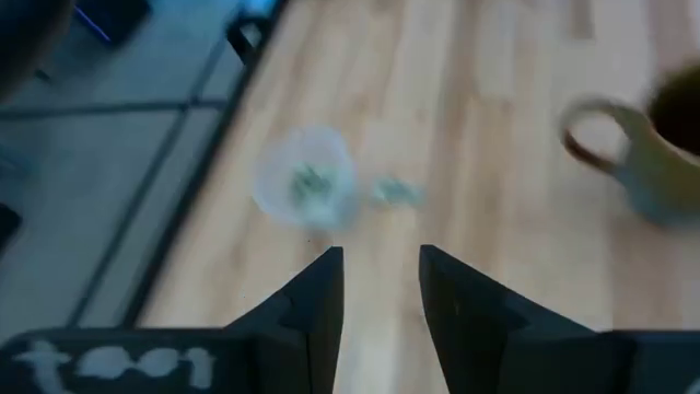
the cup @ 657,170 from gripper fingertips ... 239 mm.
